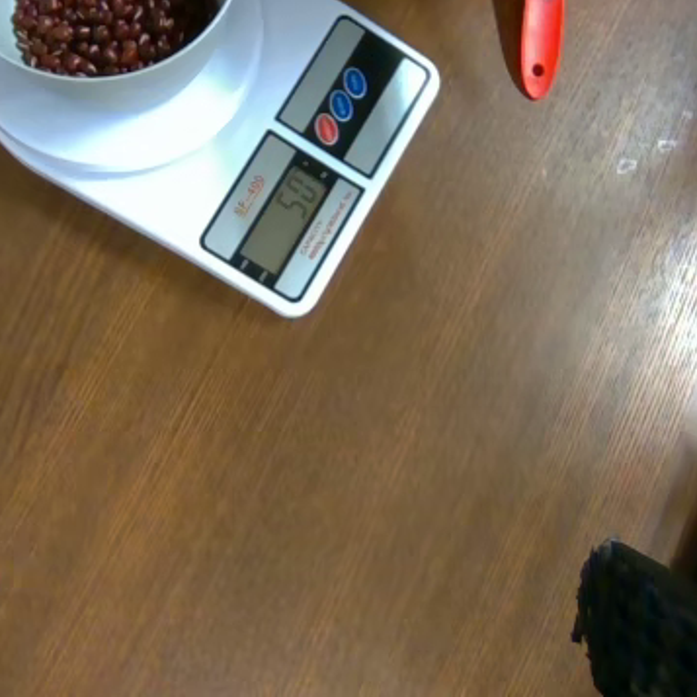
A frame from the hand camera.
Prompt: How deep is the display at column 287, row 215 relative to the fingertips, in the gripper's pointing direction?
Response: about 9.2 inches

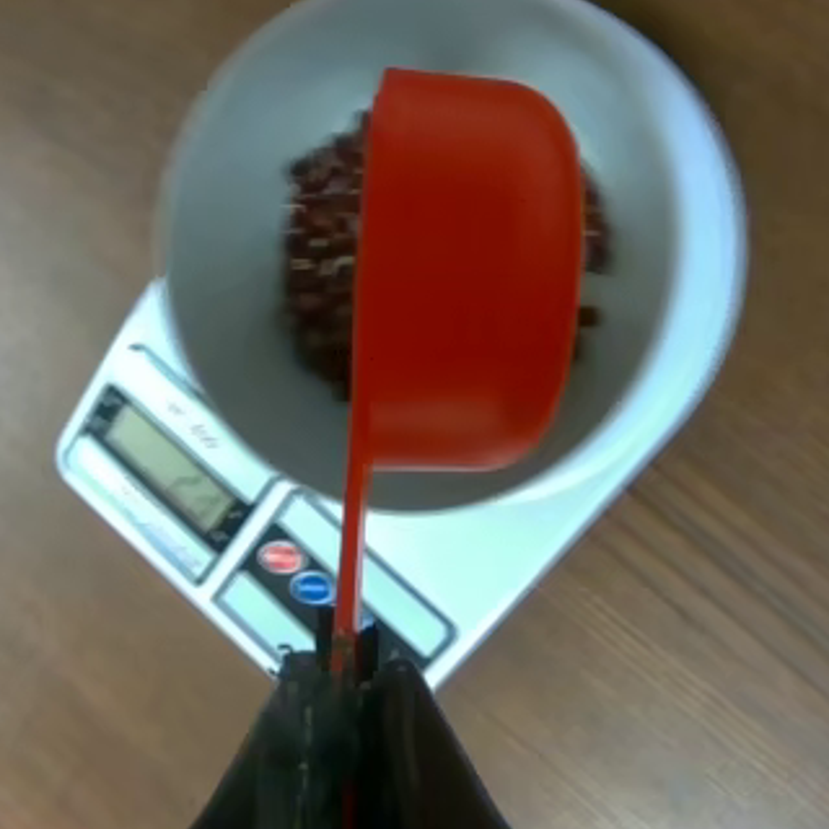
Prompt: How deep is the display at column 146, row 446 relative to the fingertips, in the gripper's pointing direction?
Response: about 7.1 inches

